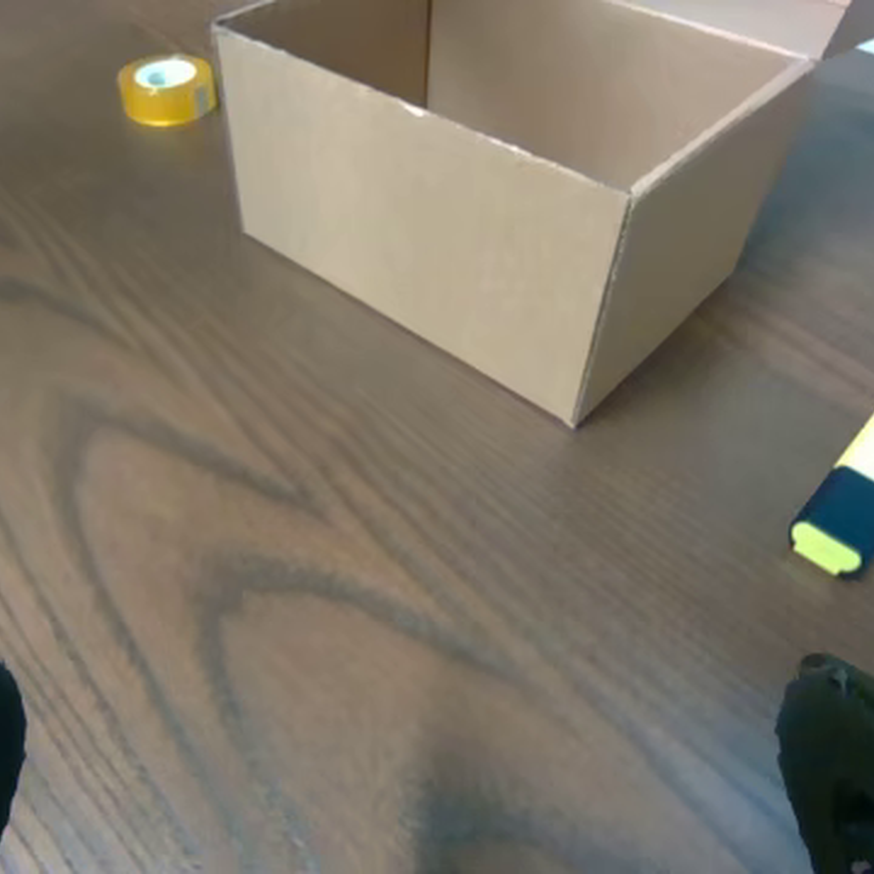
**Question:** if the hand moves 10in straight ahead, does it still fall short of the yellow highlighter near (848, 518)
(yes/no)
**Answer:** No.

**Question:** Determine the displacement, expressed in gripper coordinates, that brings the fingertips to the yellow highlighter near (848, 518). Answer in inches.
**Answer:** right by 5.8; down by 2.3; forward by 5.9

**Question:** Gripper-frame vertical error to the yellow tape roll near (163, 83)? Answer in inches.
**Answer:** up by 2.6

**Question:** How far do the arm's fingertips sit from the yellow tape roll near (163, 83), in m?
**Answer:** 0.446

